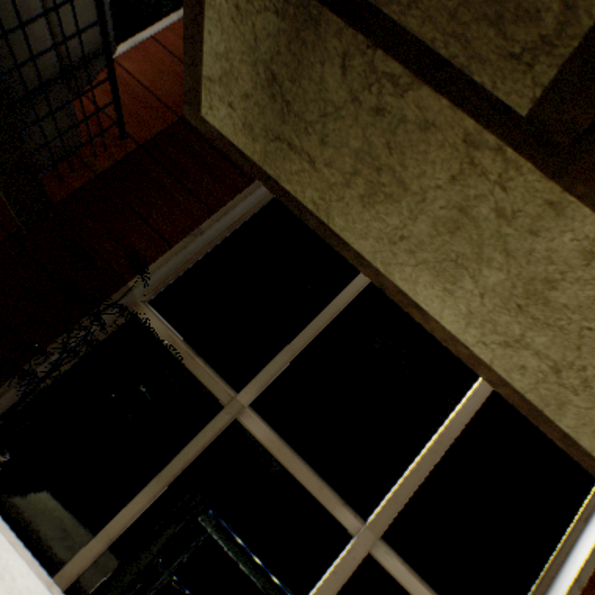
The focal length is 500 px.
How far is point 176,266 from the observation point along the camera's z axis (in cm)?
431

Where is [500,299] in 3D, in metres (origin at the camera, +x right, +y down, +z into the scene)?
(1.36, 0.02, 3.58)

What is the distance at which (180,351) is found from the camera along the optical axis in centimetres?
405

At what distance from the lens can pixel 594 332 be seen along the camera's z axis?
3229mm

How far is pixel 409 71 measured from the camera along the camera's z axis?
2871 millimetres

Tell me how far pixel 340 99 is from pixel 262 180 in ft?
4.68

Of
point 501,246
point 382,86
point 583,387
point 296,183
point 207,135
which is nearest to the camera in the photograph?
point 382,86

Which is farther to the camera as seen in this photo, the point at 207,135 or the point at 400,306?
the point at 207,135

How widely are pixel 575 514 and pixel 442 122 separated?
10.9 feet

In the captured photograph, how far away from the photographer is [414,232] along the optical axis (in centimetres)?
371

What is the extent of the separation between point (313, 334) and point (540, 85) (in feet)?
8.38

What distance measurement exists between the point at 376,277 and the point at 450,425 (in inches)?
53.4

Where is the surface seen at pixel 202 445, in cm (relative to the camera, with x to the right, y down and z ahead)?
(-74, 114, 376)

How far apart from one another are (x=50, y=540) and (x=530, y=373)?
3671 mm

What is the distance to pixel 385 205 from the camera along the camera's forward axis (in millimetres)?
3719

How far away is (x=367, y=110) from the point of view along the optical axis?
10.7 feet

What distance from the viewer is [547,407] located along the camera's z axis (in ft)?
13.2

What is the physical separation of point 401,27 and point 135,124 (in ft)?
9.30

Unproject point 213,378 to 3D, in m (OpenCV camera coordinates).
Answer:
(-0.70, 0.66, 4.02)

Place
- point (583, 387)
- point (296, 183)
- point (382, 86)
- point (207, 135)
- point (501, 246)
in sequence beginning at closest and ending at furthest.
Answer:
1. point (382, 86)
2. point (501, 246)
3. point (583, 387)
4. point (296, 183)
5. point (207, 135)

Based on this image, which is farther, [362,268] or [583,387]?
[362,268]

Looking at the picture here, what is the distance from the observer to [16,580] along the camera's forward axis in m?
2.62

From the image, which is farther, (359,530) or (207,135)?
(207,135)
